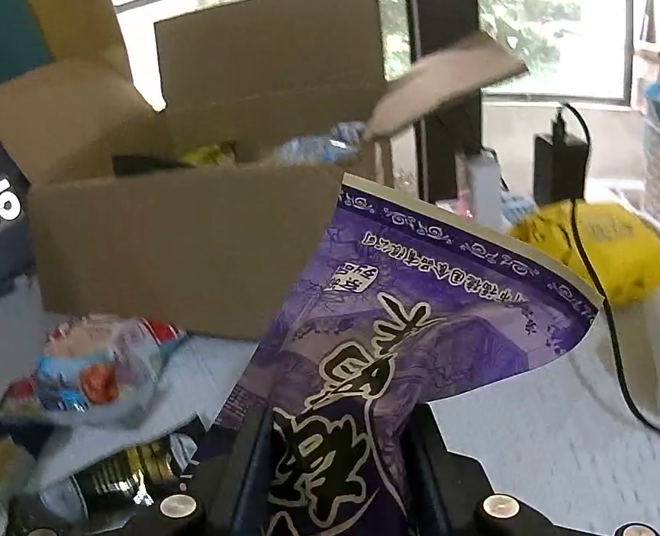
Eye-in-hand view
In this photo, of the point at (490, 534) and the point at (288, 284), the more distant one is the point at (288, 284).
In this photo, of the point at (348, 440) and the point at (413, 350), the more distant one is the point at (413, 350).
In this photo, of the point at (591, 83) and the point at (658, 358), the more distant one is the point at (591, 83).
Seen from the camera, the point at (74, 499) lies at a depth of 20.1 centimetres.
